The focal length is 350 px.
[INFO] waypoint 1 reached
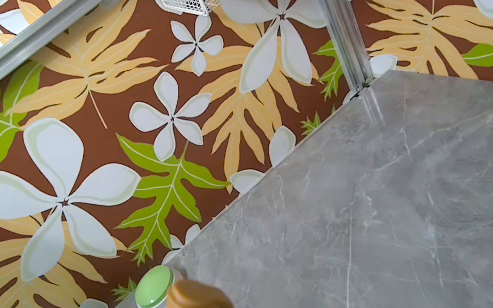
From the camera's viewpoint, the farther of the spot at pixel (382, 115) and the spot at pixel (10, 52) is the spot at pixel (382, 115).
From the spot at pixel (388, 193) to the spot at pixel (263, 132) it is 282mm.
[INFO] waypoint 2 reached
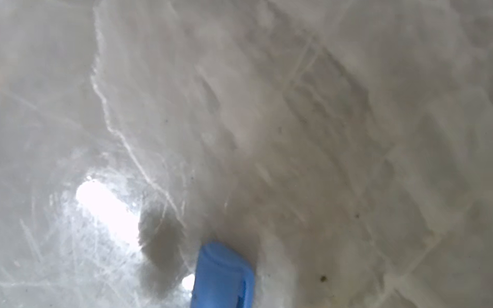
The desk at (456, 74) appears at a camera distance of 88mm.
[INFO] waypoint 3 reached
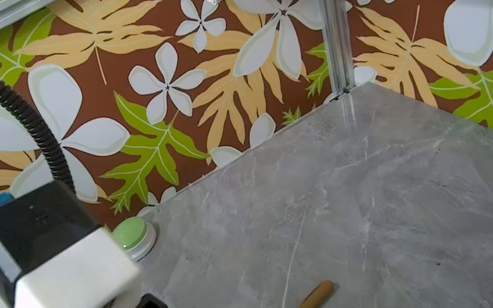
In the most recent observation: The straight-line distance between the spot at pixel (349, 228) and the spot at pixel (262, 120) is 350mm.
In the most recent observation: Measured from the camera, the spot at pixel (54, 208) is 104mm away.
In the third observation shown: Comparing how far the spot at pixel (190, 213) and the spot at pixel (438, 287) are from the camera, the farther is the spot at pixel (190, 213).
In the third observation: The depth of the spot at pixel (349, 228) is 525mm.
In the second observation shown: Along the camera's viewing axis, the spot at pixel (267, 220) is 98mm out.
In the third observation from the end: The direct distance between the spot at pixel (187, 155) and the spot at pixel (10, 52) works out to 326mm.
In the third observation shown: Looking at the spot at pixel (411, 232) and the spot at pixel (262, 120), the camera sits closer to the spot at pixel (411, 232).
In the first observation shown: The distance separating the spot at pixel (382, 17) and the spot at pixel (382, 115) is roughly 166mm.
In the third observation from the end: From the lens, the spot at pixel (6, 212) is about 516mm away.
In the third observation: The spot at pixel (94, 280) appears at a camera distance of 94mm.
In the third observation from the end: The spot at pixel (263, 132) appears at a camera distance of 723mm.
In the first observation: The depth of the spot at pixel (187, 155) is 653mm.
